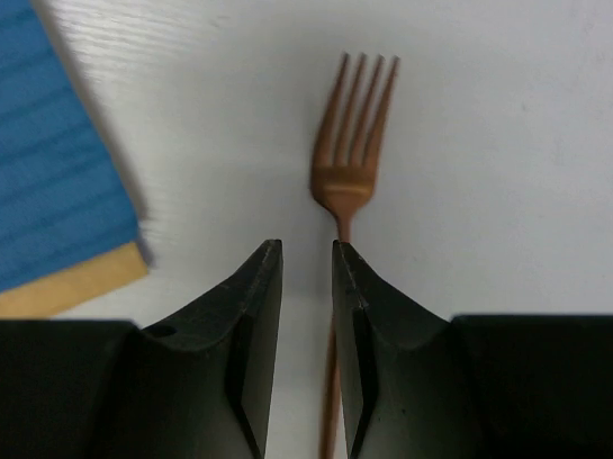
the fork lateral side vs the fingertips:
right
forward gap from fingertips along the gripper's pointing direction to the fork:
35 millimeters
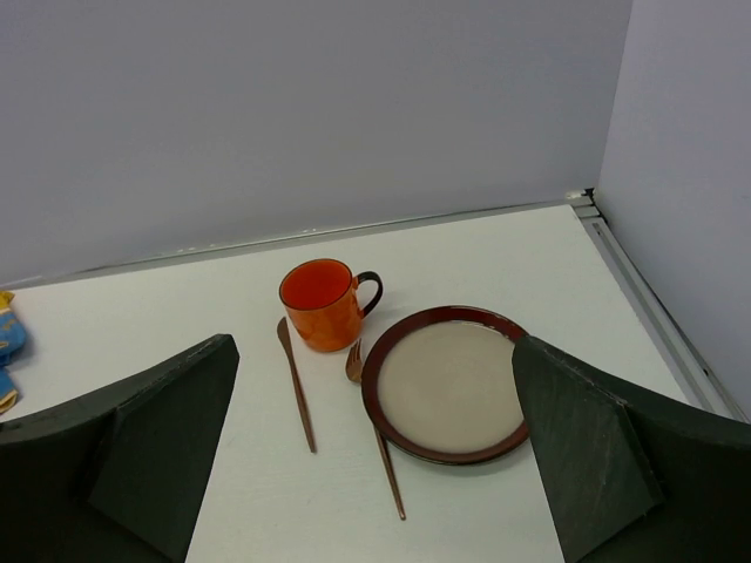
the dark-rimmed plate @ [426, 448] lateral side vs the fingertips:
right
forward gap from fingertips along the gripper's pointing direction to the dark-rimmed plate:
95 millimeters
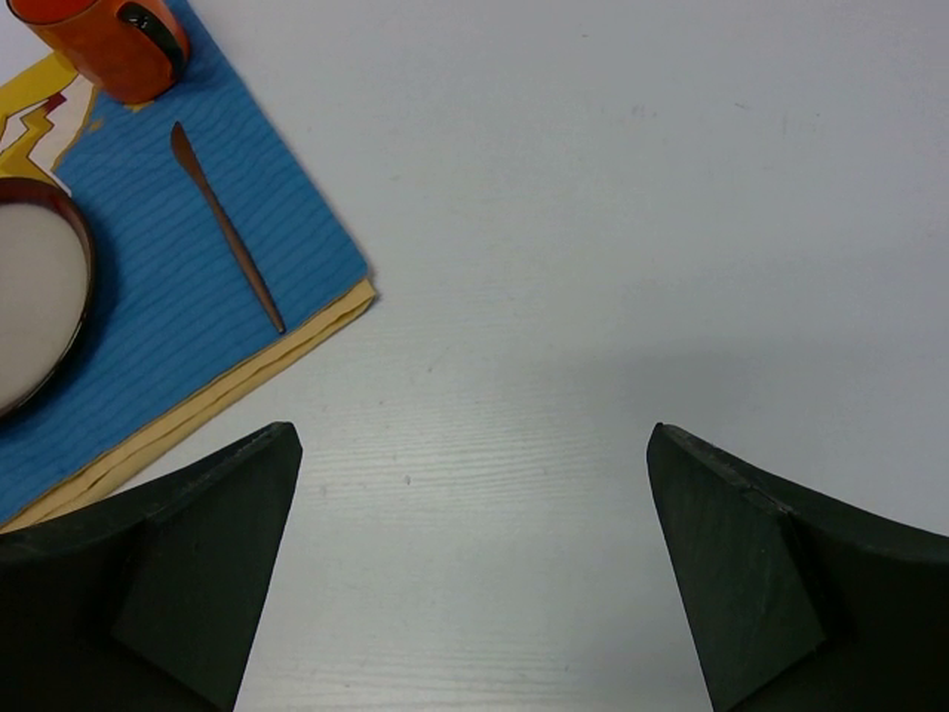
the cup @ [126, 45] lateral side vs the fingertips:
left
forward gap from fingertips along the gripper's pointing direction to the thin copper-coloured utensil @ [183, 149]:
324 millimeters
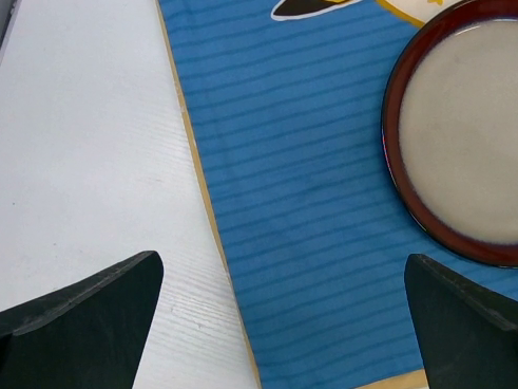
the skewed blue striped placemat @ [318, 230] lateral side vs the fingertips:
right
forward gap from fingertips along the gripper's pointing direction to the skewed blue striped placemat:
104 millimeters
